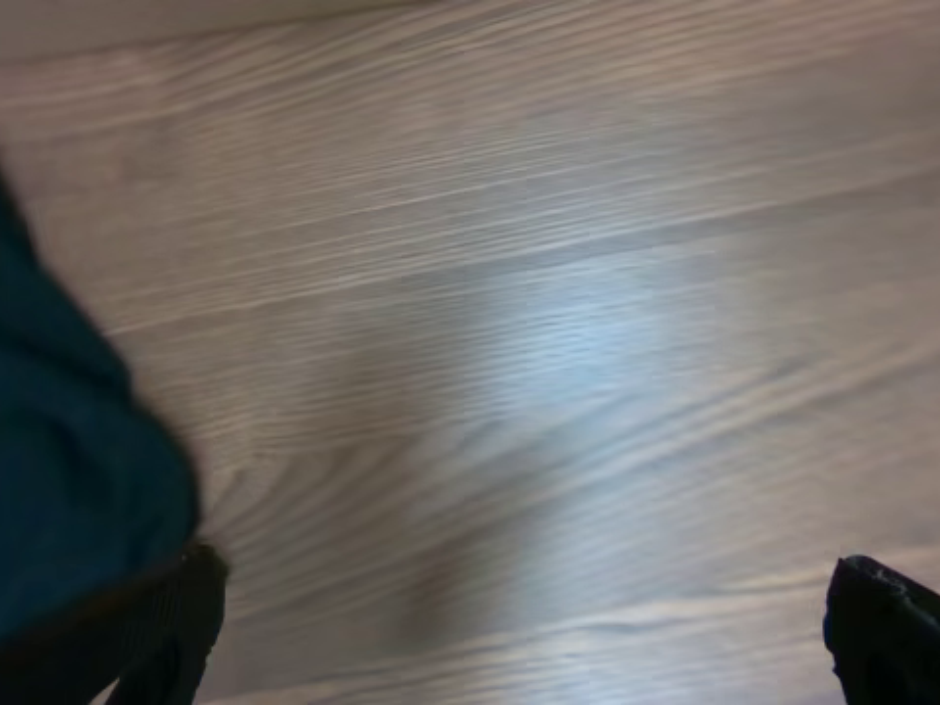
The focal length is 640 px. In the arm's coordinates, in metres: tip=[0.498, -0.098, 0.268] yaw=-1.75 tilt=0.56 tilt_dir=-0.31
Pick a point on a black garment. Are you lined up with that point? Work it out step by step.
Black garment: at (46, 476)
Spot straight below the gripper: (490, 459)
Gap right in the image ≈ -0.227 m
Gap up in the image ≈ -0.008 m
Image right, in the arm's axes = (cos(yaw), sin(yaw)) = (cos(-1.75), sin(-1.75)) = (-0.178, -0.984)
Image up, in the arm's axes = (-sin(yaw), cos(yaw)) = (0.984, -0.178)
Move = gap right * image right + gap up * image up = -0.227 * (-0.178, -0.984) + (-0.008) * (0.984, -0.178) = (0.033, 0.225) m
Target = tip + move = (0.498, -0.098) + (0.033, 0.225) = (0.531, 0.127) m
Distance to move = sqrt(0.033^2 + 0.225^2) = 0.227 m
Lined up (within 0.02 m)? 0.227 >= 0.02, so no
